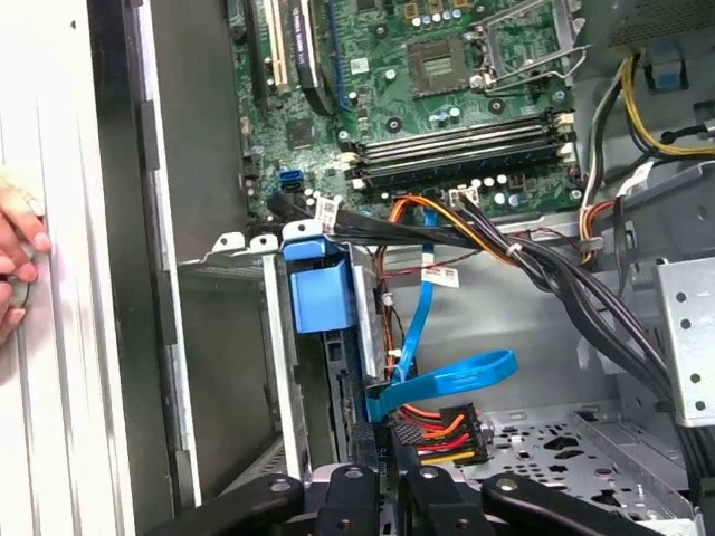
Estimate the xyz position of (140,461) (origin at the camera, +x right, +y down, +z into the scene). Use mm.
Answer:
(-89, 78, 182)

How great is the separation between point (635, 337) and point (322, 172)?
232mm

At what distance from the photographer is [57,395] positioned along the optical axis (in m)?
0.388

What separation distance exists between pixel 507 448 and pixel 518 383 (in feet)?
0.209

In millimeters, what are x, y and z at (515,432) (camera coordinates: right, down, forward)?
(111, 110, 306)

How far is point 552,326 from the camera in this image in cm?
32.6

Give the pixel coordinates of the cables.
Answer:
[441, 429]

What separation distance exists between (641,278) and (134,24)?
289mm

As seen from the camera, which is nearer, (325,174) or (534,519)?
(534,519)

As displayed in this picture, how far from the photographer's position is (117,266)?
18.8 cm

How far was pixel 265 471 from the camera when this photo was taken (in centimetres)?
23.8

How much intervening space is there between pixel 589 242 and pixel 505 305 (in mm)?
77

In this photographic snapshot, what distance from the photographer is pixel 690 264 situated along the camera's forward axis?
164 millimetres

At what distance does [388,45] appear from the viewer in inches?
13.30

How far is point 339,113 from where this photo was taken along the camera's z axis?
1.115ft

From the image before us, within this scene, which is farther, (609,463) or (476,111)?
(476,111)

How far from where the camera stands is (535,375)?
32.6 centimetres

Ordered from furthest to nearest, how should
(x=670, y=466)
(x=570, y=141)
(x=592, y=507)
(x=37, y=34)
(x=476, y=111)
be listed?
1. (x=37, y=34)
2. (x=476, y=111)
3. (x=570, y=141)
4. (x=670, y=466)
5. (x=592, y=507)
